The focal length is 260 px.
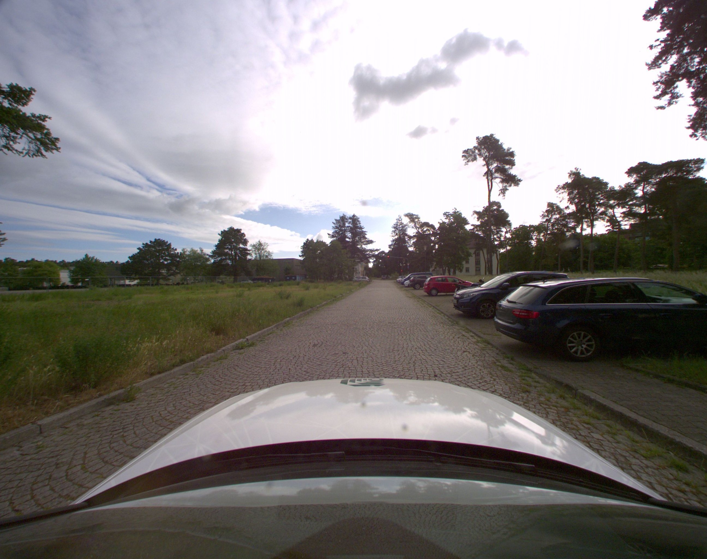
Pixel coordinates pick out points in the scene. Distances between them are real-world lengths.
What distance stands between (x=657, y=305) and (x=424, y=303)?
400 inches

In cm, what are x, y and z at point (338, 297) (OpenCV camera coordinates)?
(-155, 145, 2021)

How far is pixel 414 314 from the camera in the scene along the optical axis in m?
10.2

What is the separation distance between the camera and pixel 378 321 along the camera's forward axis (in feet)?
29.0

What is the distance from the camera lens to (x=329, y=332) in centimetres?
739

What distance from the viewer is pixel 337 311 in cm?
1189

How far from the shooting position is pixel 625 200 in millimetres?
49098

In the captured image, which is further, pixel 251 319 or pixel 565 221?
pixel 565 221

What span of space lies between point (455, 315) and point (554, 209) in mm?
86443

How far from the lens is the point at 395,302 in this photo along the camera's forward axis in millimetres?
14893

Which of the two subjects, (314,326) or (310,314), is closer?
(314,326)

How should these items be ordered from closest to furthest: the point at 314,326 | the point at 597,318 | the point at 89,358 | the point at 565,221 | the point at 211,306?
1. the point at 89,358
2. the point at 597,318
3. the point at 314,326
4. the point at 211,306
5. the point at 565,221

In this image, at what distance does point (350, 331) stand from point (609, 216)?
219 feet

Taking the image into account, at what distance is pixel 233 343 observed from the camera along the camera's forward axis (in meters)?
6.47

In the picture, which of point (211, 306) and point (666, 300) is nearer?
point (666, 300)

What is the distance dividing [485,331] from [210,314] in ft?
27.2

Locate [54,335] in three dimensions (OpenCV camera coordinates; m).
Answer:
(-6.55, 1.22, 5.70)

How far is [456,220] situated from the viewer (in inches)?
2756

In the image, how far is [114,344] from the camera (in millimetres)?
4036

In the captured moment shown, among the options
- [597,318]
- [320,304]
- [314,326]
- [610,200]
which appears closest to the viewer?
[597,318]

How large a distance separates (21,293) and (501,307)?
109ft

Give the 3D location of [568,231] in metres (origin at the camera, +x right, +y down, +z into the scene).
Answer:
(56.64, -12.31, 71.35)

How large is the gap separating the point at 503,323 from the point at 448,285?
14507 mm
